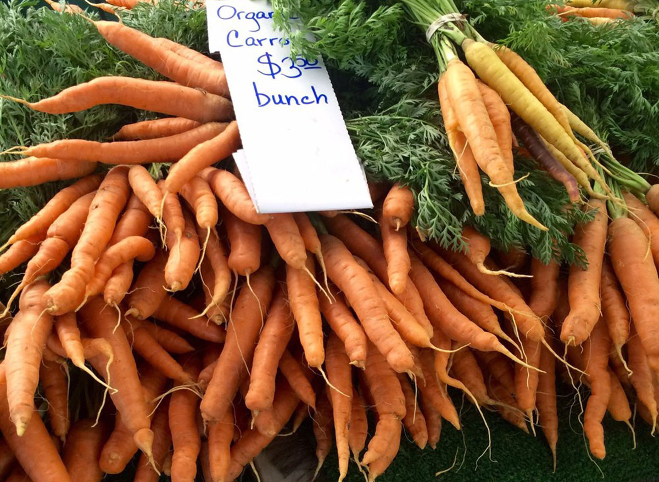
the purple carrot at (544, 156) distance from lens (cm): 59.7
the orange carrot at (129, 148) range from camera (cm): 58.7
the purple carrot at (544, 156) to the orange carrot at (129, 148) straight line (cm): 33.1
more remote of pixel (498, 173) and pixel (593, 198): pixel (593, 198)
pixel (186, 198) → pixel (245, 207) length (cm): 5.8
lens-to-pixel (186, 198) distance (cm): 57.8
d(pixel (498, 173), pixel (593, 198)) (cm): 13.8
